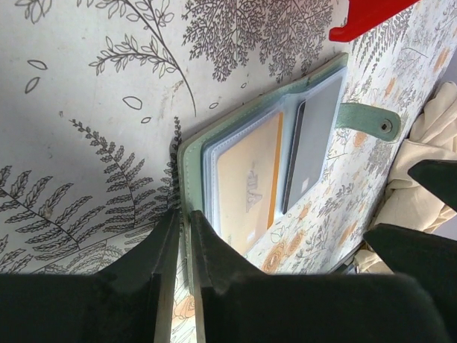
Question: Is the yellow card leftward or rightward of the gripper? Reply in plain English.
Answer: Easy: right.

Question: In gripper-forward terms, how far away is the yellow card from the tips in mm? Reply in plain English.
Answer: Estimated 26 mm.

